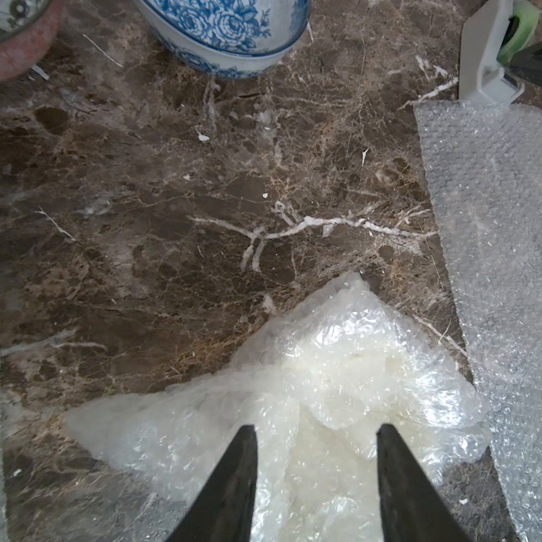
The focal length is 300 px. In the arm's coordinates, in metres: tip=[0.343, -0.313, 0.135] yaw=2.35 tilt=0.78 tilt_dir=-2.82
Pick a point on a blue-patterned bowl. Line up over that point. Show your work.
Blue-patterned bowl: at (231, 38)
Going straight down, the gripper lands at: (274, 412)
Gap right in the picture ≈ -0.024 m
Gap up in the picture ≈ 0.236 m
Picture right, in the arm's axes = (cos(yaw), sin(yaw)) = (cos(2.35), sin(2.35)) = (-0.703, 0.711)
Picture up, in the arm's axes = (-sin(yaw), cos(yaw)) = (-0.711, -0.703)
Move = gap right · picture right + gap up · picture up = -0.024 · (-0.703, 0.711) + 0.236 · (-0.711, -0.703) = (-0.151, -0.183) m
New position = tip + move = (0.343, -0.313) + (-0.151, -0.183) = (0.192, -0.496) m
Length of the move = √((-0.151)² + (-0.183)²) = 0.237 m
Already lined up (within 0.02 m)? 0.237 ≥ 0.02, so no
